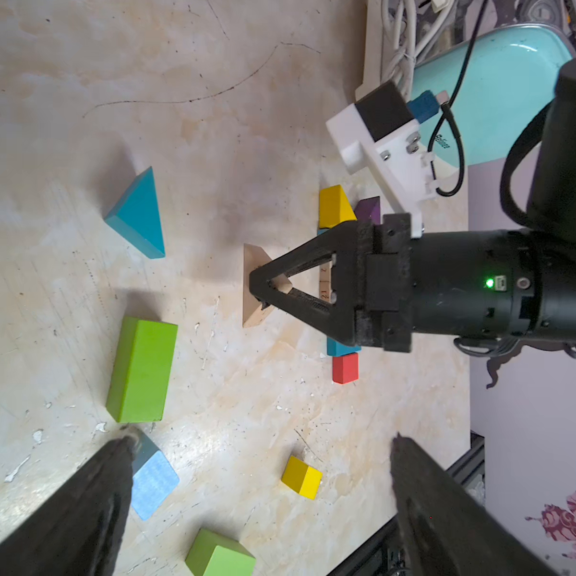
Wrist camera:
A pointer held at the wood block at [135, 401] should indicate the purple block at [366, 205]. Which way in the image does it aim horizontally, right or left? right
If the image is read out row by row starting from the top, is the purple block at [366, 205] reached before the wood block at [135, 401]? yes
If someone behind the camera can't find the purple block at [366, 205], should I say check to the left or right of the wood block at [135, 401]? right
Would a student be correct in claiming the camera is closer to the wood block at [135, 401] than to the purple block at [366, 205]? yes
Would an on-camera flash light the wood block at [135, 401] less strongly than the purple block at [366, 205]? no
